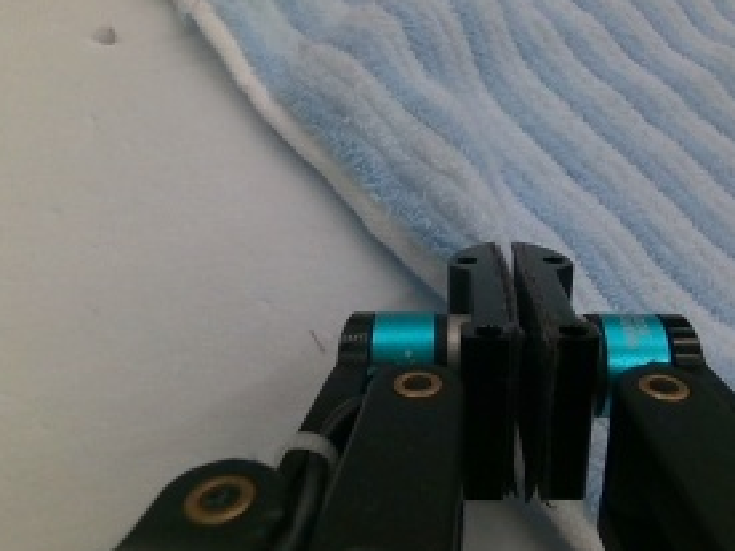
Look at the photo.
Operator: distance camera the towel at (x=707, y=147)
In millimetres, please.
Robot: 155
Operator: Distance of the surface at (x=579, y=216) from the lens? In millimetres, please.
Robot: 130
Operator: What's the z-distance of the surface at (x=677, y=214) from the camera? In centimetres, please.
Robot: 13.4
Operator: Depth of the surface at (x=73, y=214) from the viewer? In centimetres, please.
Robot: 12.8
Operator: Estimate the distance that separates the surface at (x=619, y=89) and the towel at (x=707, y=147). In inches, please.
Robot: 1.2
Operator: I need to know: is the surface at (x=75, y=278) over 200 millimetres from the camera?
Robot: no
